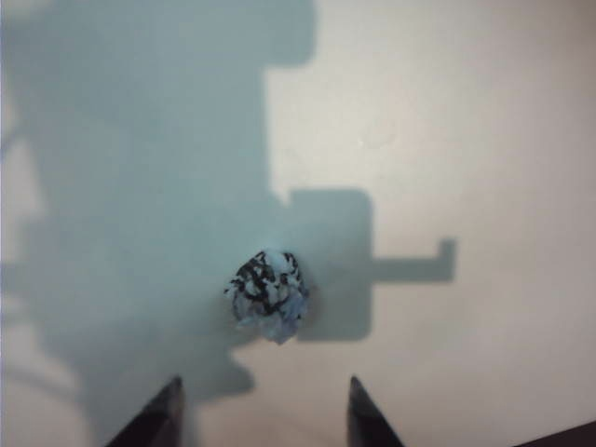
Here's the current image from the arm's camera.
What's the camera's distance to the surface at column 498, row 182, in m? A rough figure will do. 0.16 m
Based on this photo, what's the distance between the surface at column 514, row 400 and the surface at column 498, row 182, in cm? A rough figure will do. 10 cm
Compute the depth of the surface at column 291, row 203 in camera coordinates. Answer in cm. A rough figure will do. 16 cm
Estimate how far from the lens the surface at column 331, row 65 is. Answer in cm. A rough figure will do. 15 cm
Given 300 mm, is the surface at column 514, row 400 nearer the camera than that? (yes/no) Yes
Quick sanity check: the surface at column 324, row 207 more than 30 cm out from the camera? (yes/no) No
